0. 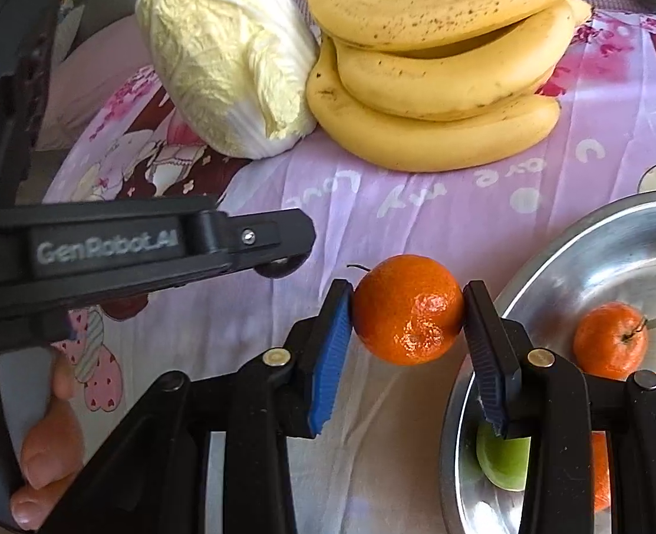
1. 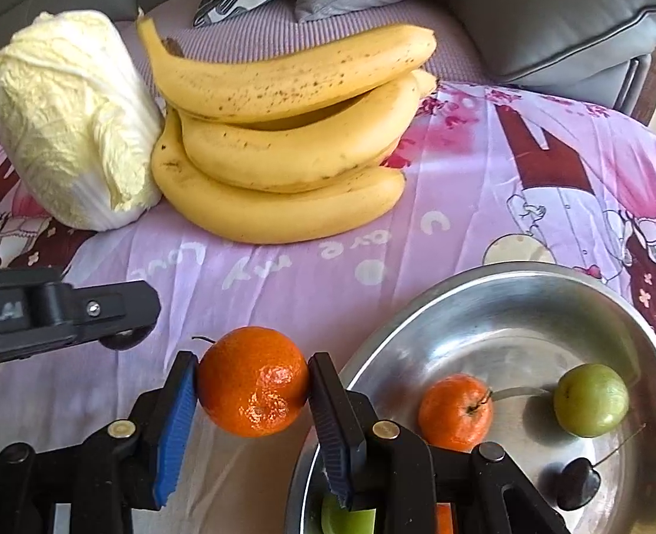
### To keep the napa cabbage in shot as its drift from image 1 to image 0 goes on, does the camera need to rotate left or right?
right

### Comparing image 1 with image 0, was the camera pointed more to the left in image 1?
no

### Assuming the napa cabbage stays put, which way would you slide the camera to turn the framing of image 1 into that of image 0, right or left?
left

